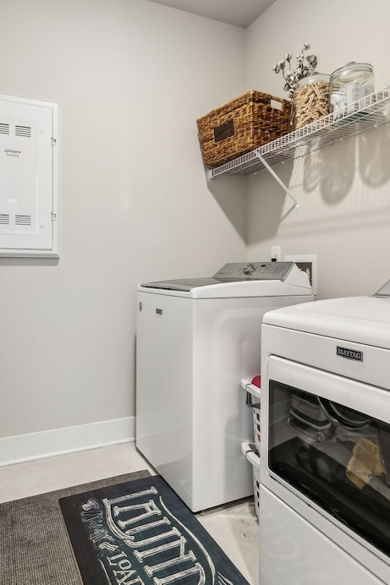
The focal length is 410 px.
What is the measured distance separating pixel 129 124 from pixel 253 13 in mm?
1076

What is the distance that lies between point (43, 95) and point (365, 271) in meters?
1.84

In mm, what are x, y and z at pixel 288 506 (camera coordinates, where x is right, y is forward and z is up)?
(257, 1188, -591)

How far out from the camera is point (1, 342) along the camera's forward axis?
2.07 meters

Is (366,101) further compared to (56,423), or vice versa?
(56,423)

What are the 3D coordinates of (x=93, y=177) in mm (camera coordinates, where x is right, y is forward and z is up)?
(-572, 2233, 651)

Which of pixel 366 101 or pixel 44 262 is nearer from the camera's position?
pixel 366 101

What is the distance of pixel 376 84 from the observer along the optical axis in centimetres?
177

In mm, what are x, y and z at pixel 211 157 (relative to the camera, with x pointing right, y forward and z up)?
(98, 2406, 807)

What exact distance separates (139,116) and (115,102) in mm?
155

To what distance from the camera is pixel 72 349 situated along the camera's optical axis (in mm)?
2242

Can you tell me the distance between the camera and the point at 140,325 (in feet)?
7.28

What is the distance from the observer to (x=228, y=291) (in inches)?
67.9

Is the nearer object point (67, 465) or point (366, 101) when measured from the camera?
point (366, 101)

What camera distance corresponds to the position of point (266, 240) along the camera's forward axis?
2538 millimetres

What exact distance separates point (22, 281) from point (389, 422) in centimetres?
181

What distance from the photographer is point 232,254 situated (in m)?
2.69

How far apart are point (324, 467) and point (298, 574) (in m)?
0.32

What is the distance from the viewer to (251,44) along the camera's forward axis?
260 centimetres

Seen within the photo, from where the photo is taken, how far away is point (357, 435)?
3.29ft

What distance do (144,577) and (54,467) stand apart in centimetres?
90

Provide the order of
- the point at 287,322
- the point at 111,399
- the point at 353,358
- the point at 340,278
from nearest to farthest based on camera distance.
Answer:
the point at 353,358, the point at 287,322, the point at 340,278, the point at 111,399

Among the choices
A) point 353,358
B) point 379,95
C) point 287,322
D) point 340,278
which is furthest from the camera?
point 340,278
